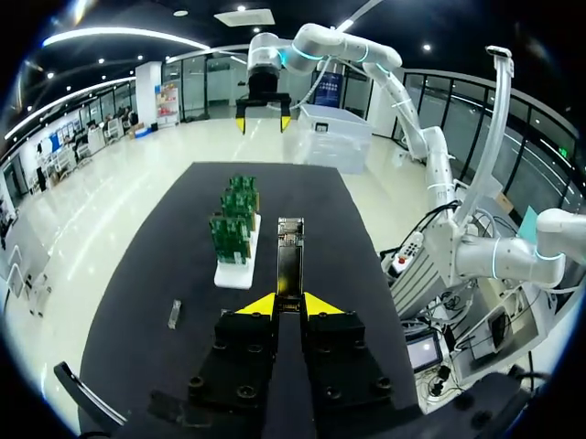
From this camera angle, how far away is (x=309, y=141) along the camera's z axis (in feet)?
7.737

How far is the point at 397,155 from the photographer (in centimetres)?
419.3

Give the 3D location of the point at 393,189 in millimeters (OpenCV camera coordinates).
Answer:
(1478, -494, 2605)

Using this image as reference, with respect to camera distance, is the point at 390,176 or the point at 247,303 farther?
the point at 390,176

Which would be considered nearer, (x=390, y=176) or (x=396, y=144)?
(x=390, y=176)

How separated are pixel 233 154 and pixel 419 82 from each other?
5070 mm

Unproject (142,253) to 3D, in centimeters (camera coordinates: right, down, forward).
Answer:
(-39.9, 8.2, 38.3)

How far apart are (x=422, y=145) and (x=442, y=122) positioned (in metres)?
4.381

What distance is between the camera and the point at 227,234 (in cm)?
31.8

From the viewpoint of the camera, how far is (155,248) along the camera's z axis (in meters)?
0.406

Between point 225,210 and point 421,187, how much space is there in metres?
3.582

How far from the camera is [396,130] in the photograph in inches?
186.06

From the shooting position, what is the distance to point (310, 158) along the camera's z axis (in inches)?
97.98

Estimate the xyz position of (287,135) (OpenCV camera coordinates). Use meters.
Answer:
(-0.163, -1.796, 3.707)

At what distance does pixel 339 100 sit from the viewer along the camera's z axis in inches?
170.09

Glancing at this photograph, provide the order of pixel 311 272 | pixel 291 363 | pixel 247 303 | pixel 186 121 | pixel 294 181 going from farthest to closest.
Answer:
pixel 186 121, pixel 294 181, pixel 311 272, pixel 247 303, pixel 291 363

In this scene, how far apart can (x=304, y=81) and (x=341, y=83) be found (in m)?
1.015

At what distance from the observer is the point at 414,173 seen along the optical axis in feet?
11.126

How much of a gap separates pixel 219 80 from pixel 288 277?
6.141 meters

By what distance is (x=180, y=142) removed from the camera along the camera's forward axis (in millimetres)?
3410

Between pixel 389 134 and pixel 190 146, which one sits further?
pixel 389 134

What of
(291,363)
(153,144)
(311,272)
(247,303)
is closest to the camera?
(291,363)

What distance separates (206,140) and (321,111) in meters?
2.416
